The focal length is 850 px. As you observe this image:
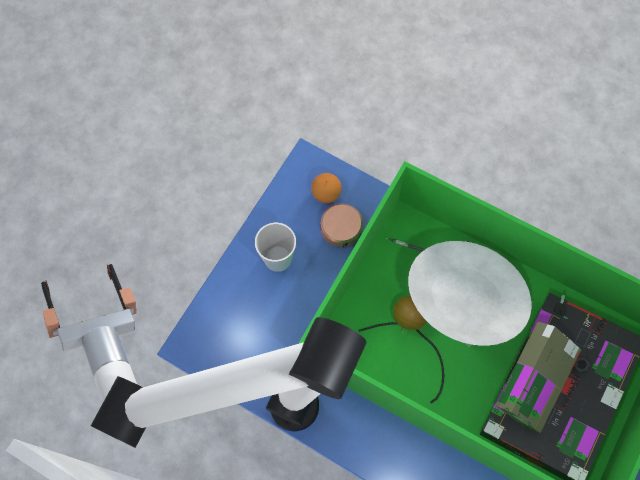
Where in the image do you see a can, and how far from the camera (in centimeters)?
(341, 225), 170.0 centimeters

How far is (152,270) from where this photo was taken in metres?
2.532

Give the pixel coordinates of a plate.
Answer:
(469, 293)

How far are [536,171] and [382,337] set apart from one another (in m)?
1.195

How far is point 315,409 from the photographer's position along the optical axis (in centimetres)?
157.9

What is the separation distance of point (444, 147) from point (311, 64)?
0.514 metres

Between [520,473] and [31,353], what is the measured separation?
5.035 ft

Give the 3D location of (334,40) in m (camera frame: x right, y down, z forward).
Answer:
(0.048, -0.657, 2.795)

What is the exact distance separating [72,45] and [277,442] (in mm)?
1452

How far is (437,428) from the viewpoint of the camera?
59.32 inches

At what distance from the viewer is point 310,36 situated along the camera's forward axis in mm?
2800

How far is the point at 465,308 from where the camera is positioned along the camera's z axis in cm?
154.8

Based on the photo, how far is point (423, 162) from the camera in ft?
8.690

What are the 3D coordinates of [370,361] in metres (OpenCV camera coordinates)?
(0.098, 0.235, 1.642)

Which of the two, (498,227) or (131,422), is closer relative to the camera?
(131,422)

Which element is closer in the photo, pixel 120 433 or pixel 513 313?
pixel 120 433

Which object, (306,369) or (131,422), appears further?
(131,422)

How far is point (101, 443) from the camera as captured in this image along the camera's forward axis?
7.759 feet

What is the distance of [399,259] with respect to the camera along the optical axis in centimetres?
171.0
